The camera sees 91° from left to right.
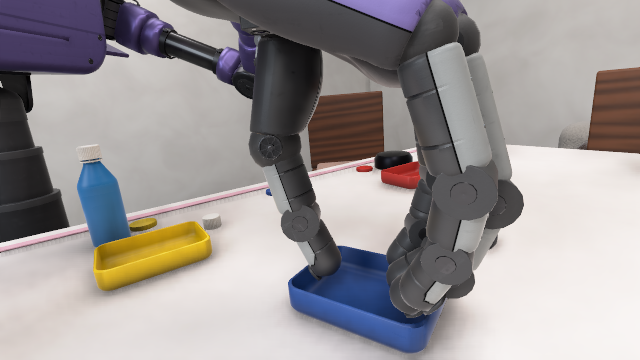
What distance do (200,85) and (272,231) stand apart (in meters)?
2.767

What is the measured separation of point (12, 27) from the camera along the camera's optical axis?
667 mm

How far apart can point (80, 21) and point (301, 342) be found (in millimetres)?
994

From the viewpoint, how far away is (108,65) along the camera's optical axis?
243.0 centimetres

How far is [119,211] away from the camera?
41.1 centimetres

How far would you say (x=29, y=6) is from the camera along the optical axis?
2.280 ft

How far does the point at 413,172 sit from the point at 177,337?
51.3 cm

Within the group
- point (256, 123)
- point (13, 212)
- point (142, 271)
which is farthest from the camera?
point (13, 212)

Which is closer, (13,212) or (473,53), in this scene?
(473,53)

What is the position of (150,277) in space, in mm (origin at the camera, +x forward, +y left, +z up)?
(320, 172, -99)

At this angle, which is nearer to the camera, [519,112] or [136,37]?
[136,37]

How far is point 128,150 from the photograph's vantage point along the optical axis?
102.18 inches

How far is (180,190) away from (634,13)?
3.512m

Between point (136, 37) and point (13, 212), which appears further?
point (136, 37)

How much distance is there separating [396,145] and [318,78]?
12.004 feet

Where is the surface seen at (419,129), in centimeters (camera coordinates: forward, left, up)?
(12.9, -4.1, 2.1)

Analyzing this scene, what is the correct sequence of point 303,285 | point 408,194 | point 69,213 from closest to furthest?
point 303,285, point 408,194, point 69,213

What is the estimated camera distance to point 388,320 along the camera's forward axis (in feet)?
0.658

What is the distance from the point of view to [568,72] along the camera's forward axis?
2.260 meters

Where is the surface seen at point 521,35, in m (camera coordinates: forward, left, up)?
(2.454, -1.565, 1.123)

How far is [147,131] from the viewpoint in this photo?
2.650 meters

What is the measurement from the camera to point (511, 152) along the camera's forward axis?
0.758m

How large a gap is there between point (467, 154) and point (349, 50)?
0.063m
